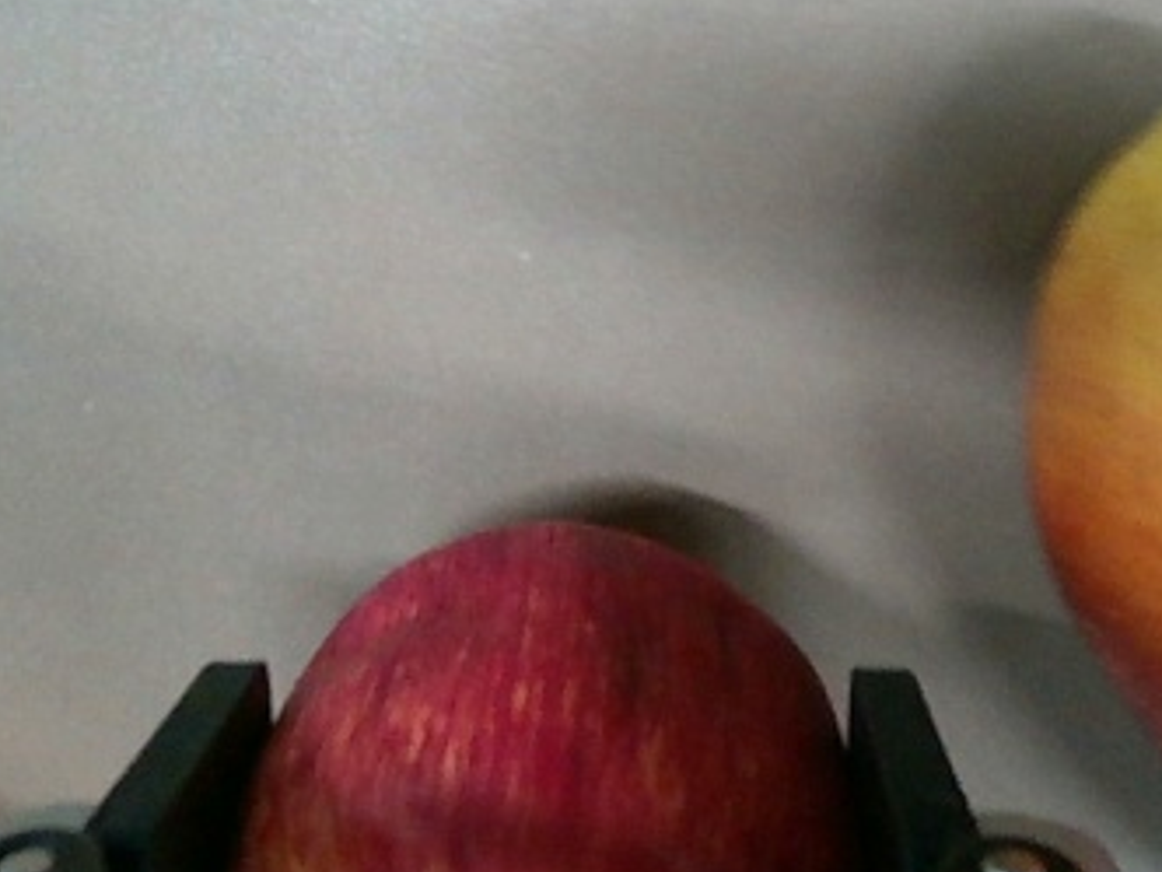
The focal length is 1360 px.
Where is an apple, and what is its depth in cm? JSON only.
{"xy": [547, 842], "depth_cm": 11.5}
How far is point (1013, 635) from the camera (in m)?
0.177
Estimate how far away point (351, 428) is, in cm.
18.2
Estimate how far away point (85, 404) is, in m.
0.185
